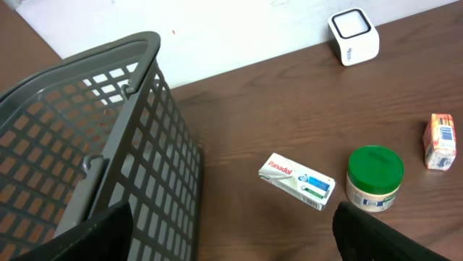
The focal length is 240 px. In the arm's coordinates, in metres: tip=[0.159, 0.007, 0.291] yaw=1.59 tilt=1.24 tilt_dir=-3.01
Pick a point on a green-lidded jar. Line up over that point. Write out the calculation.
Green-lidded jar: at (375, 170)
Where the gripper would land: below the image
Error right in the image ≈ 0.130 m
Error up in the image ≈ 0.134 m
Image right, in the arm's axes = (cos(yaw), sin(yaw)) = (cos(1.59), sin(1.59)) = (-0.019, 1.000)
Image up, in the arm's axes = (-sin(yaw), cos(yaw)) = (-1.000, -0.019)
Move = error right · image right + error up · image up = 0.130 · (-0.019, 1.000) + 0.134 · (-1.000, -0.019) = (-0.136, 0.127) m
Target = tip + move = (0.159, 0.007) + (-0.136, 0.127) = (0.023, 0.134) m
Distance to move = √((-0.136)² + 0.127²) = 0.186 m
Lined up before the move (within 0.02 m)? 0.186 ≥ 0.02, so no
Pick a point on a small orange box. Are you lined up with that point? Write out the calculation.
Small orange box: at (439, 138)
Where the gripper would land: below the image
Error right in the image ≈ 0.241 m
Error up in the image ≈ 0.187 m
Image right, in the arm's axes = (cos(yaw), sin(yaw)) = (cos(1.59), sin(1.59)) = (-0.019, 1.000)
Image up, in the arm's axes = (-sin(yaw), cos(yaw)) = (-1.000, -0.019)
Move = error right · image right + error up · image up = 0.241 · (-0.019, 1.000) + 0.187 · (-1.000, -0.019) = (-0.192, 0.237) m
Target = tip + move = (0.159, 0.007) + (-0.192, 0.237) = (-0.033, 0.244) m
Distance to move = √((-0.192)² + 0.237²) = 0.305 m
Lined up (within 0.02 m)? 0.305 ≥ 0.02, so no
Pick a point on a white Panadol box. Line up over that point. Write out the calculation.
White Panadol box: at (298, 180)
Where the gripper would land: below the image
Error right in the image ≈ 0.031 m
Error up in the image ≈ 0.169 m
Image right, in the arm's axes = (cos(yaw), sin(yaw)) = (cos(1.59), sin(1.59)) = (-0.019, 1.000)
Image up, in the arm's axes = (-sin(yaw), cos(yaw)) = (-1.000, -0.019)
Move = error right · image right + error up · image up = 0.031 · (-0.019, 1.000) + 0.169 · (-1.000, -0.019) = (-0.170, 0.028) m
Target = tip + move = (0.159, 0.007) + (-0.170, 0.028) = (-0.011, 0.035) m
Distance to move = √((-0.170)² + 0.028²) = 0.172 m
Lined up before the move (within 0.02 m)? 0.172 ≥ 0.02, so no
